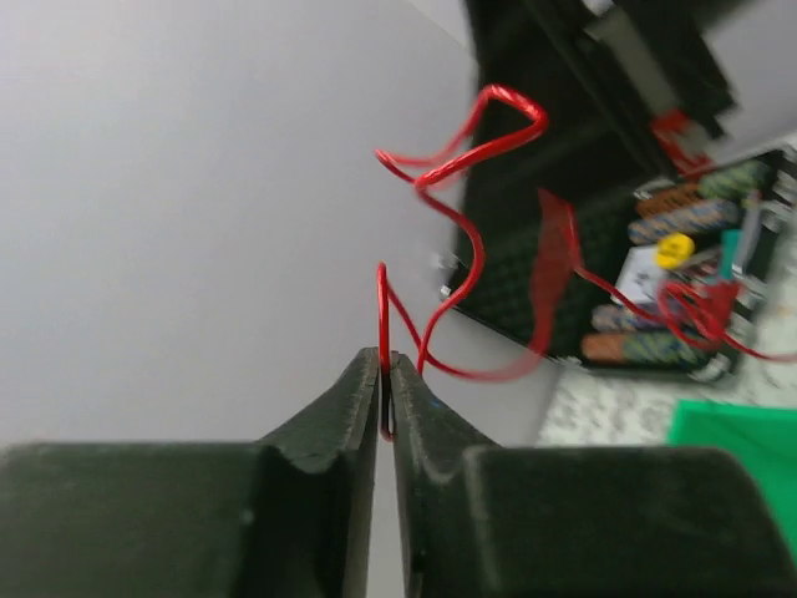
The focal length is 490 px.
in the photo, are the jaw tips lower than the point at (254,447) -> No.
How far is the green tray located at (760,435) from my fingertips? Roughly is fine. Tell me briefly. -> Distance from the fingertips to the green tray: 16 in.
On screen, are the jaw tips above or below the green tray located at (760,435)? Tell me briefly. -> The jaw tips appear above the green tray located at (760,435) in the frame.
